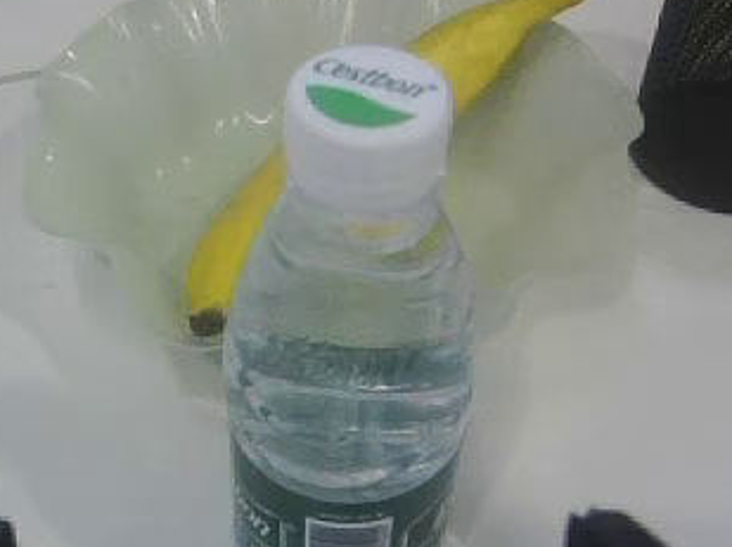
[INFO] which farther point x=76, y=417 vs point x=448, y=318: point x=76, y=417
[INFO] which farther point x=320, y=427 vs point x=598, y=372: point x=598, y=372
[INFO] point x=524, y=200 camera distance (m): 0.450
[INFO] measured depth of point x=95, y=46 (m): 0.435
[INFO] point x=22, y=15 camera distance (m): 0.542
